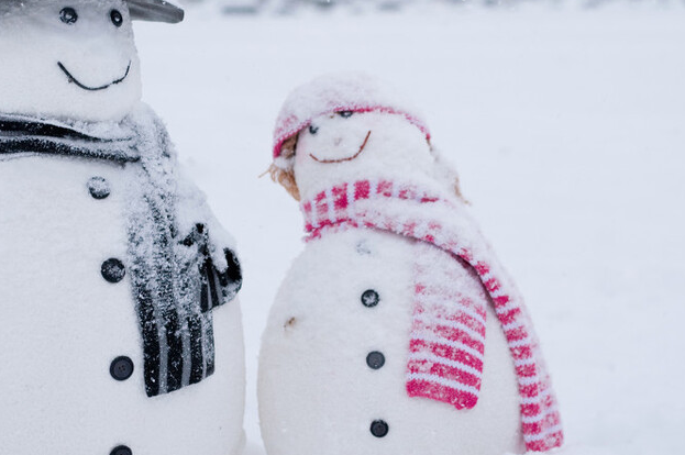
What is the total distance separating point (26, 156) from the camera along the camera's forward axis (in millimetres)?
2186

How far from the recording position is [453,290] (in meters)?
2.40

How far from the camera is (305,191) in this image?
2.60 m

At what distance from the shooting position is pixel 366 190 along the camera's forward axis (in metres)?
2.49

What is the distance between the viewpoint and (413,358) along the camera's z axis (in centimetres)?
234

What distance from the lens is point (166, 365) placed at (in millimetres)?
2169

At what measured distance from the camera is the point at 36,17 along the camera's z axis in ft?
6.98

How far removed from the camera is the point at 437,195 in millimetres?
2523

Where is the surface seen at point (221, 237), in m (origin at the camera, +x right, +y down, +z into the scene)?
(-0.29, 0.02, 2.34)

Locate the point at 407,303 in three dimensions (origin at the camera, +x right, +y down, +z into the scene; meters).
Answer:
(0.15, 0.18, 2.39)

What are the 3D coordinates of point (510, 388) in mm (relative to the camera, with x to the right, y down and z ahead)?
(414, 395, 2489)

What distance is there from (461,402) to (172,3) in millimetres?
1174

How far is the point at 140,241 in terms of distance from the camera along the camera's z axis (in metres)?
2.18

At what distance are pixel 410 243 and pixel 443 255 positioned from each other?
0.28 ft
